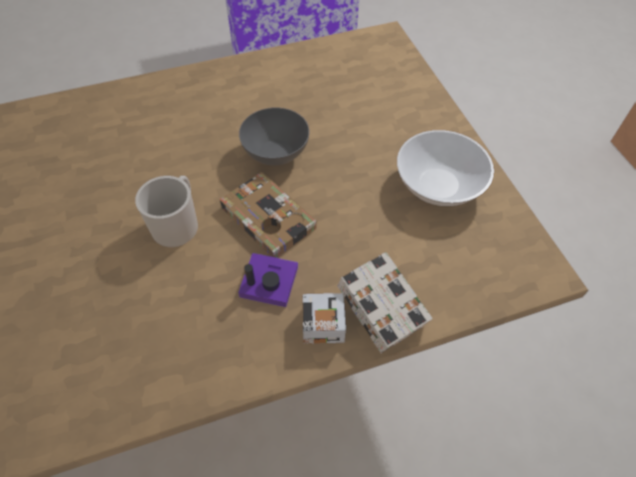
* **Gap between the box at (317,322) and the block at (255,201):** 0.112 metres
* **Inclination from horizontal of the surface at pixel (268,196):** 0°
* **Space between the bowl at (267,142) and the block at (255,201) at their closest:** 0.017 metres
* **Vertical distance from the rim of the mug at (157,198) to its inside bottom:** 0.091 metres
